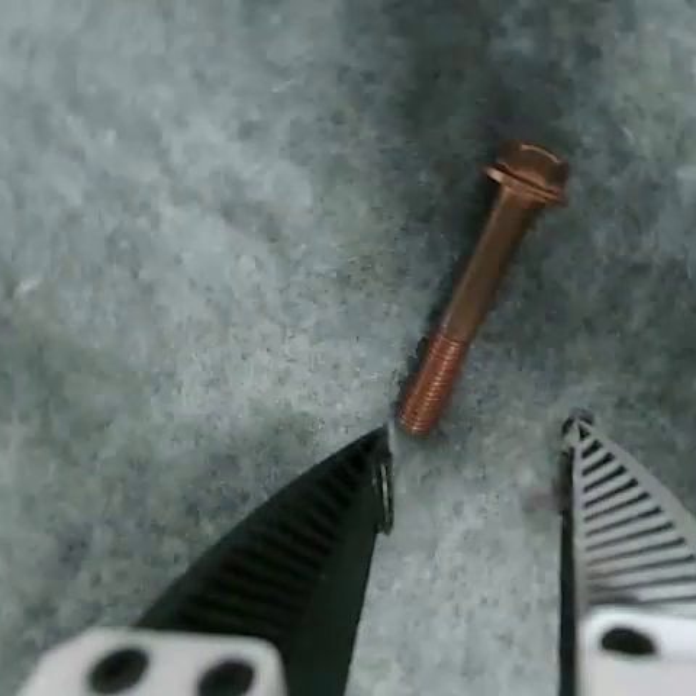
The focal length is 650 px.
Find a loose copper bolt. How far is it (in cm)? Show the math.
Location: (479, 296)
Edge pixels: (400, 401), (545, 150)
Span in pixels = √((545 - 400)² + (401 - 150)²) = 290 px
Real span ≈ 7.4 cm
Depth = focal length · real span / span in pixels = 650 · 7.4 / 290 = 16.6 cm
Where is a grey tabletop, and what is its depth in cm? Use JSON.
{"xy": [139, 219], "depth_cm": 16.9}
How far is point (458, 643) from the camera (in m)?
0.198
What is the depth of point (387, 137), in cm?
15.7
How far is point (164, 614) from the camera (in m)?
0.080
